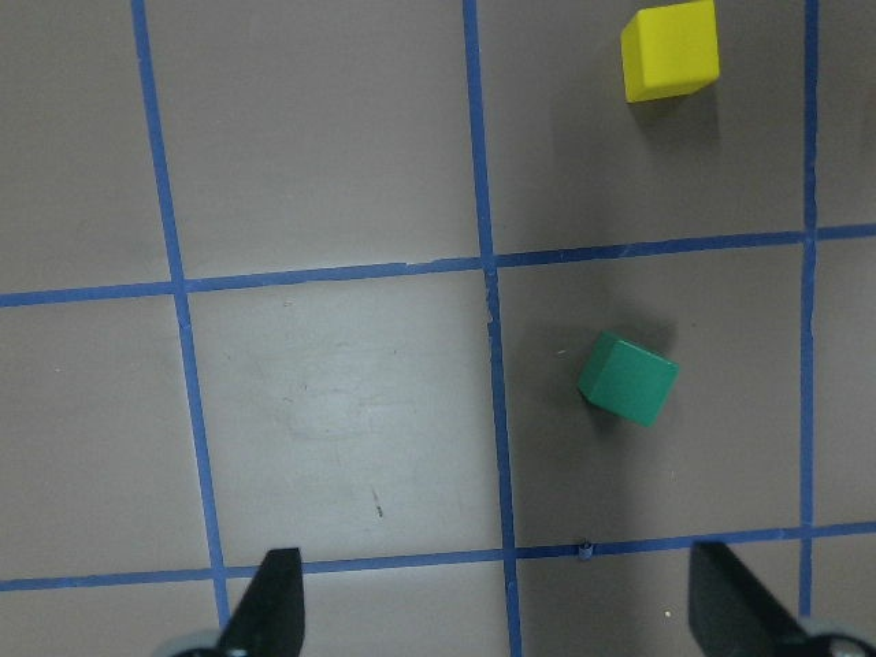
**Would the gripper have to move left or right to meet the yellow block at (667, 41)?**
right

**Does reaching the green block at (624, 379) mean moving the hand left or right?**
right

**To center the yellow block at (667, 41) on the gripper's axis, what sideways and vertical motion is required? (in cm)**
right by 13.2 / up by 21.6

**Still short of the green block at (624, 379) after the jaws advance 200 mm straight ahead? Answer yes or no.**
Yes

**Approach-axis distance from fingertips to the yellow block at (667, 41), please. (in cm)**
27.9

